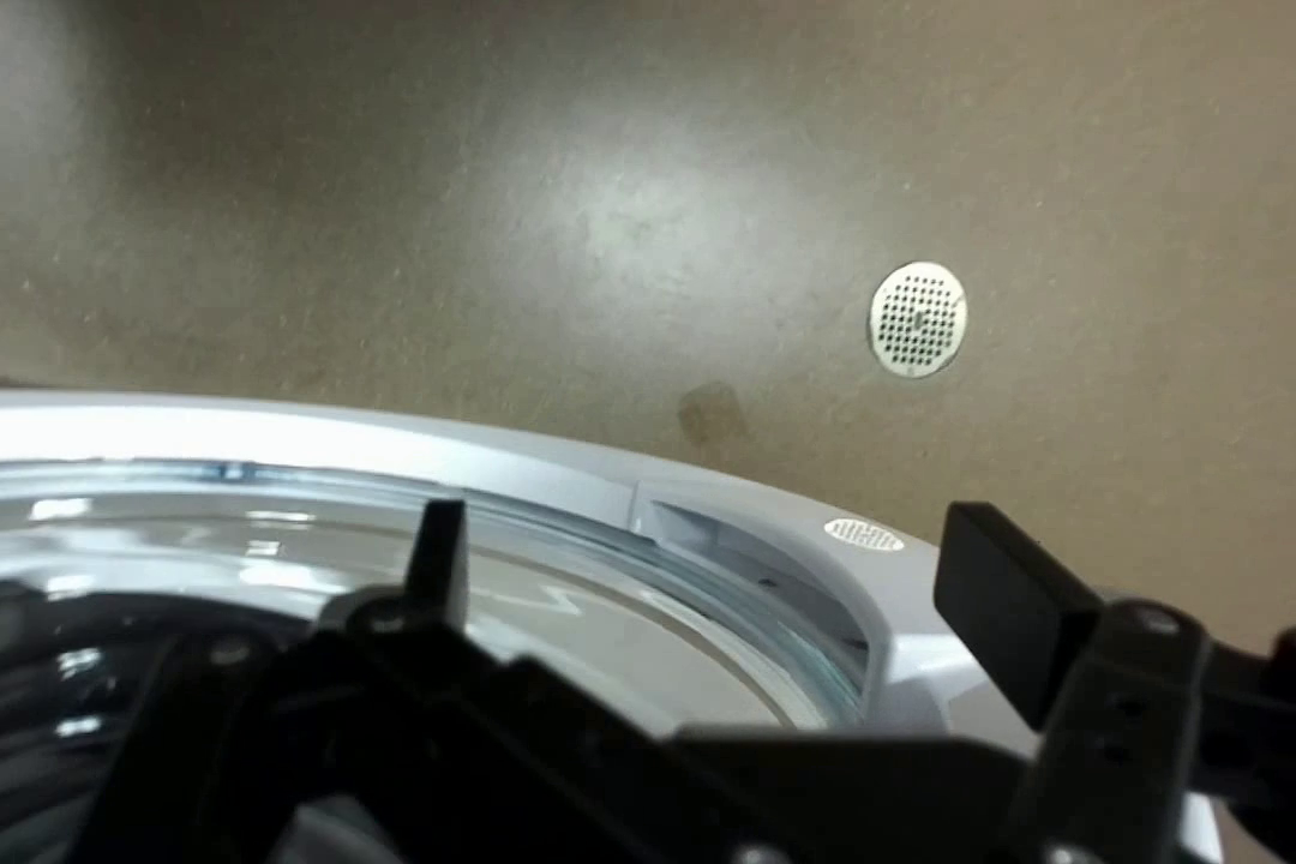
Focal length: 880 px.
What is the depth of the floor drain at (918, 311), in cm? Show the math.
Actual size ~ 13.4 cm
Edges: (918, 262), (918, 377)
Apparent size = 377 - 262 = 115 px
Distance = focal length * actual size / apparent size = 880 * 13.4 / 115 = 102.5 cm
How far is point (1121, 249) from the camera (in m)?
1.086
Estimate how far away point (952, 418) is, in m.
1.063
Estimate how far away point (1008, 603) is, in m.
0.138
